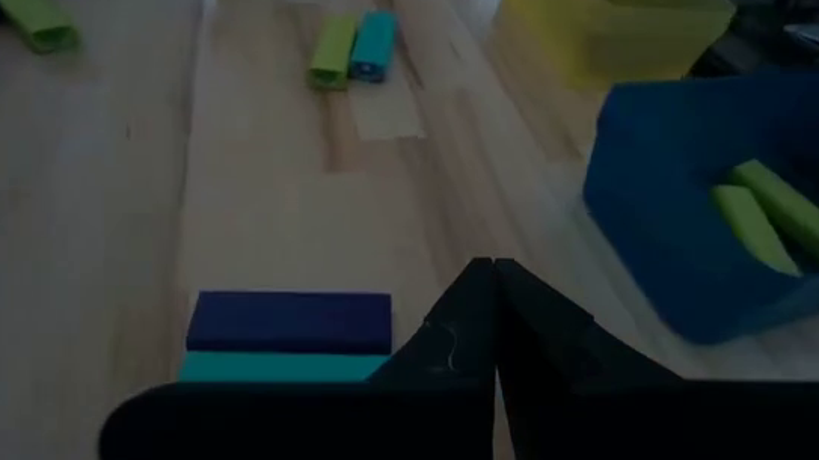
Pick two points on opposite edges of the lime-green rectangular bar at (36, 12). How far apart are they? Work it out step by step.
True size ≈ 2.8 cm
Edges: (16, 27), (52, 1)
Size in the image = √((52 − 16)² + (27 − 1)²) = 44 px
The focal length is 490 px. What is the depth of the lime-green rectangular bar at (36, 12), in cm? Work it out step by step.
Depth = focal length × true size / size in the image = 490 × 2.8 / 44 = 31.2 cm
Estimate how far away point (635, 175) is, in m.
0.237
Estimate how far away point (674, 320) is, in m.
0.229
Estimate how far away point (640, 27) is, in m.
0.340
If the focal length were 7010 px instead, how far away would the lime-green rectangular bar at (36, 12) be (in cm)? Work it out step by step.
Depth = focal length × true size / size in the image = 7010 × 2.8 / 44 = 446.1 cm
